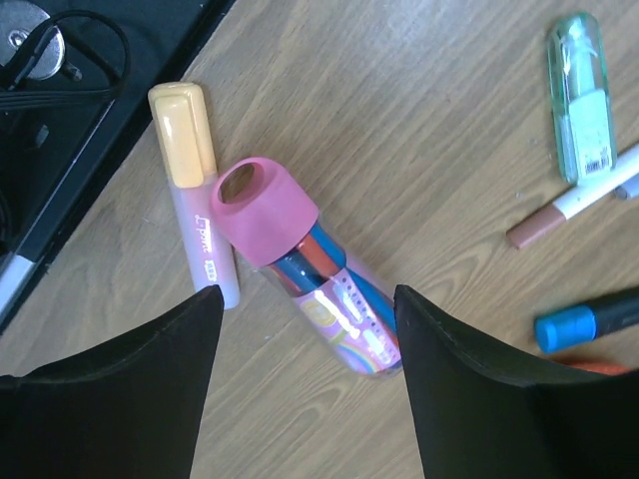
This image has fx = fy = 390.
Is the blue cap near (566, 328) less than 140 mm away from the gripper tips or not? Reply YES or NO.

NO

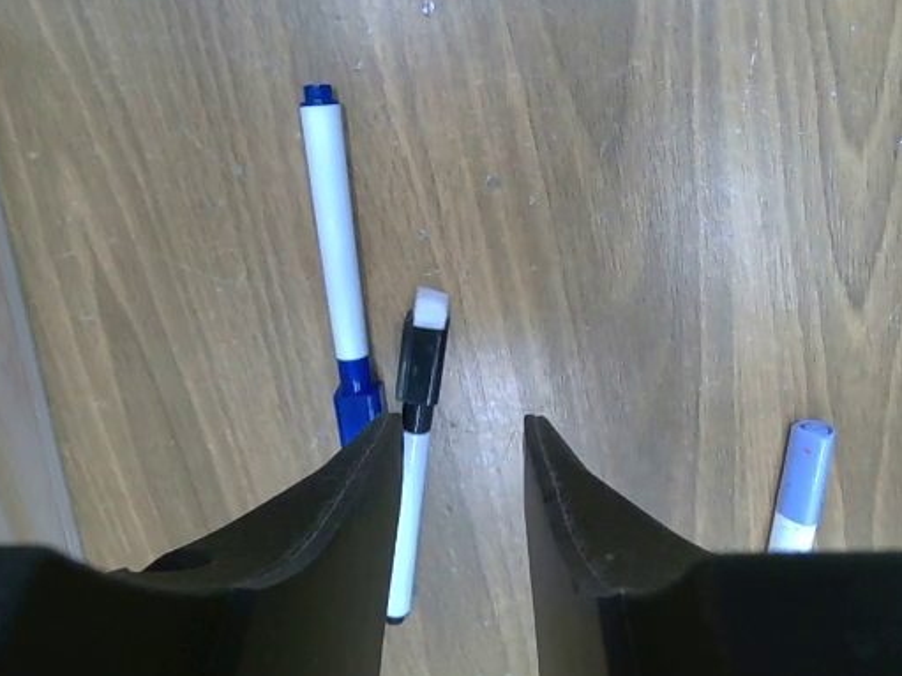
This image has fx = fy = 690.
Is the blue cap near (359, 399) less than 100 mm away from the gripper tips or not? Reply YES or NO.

YES

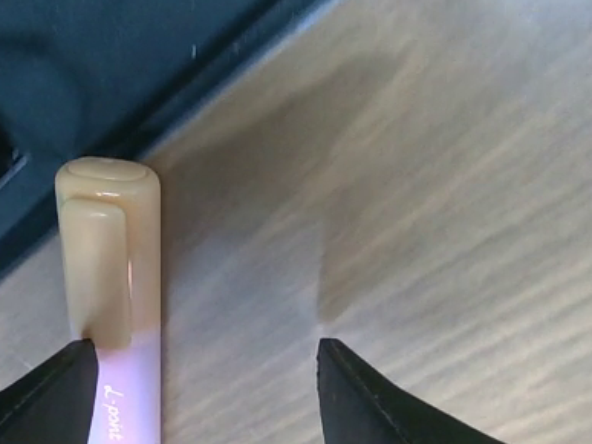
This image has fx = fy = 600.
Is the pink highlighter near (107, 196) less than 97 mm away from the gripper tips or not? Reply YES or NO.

YES

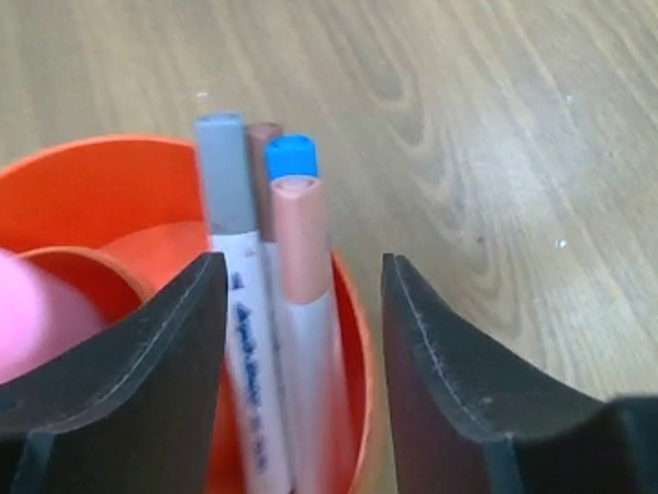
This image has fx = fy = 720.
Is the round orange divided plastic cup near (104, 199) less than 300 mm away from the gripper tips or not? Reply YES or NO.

YES

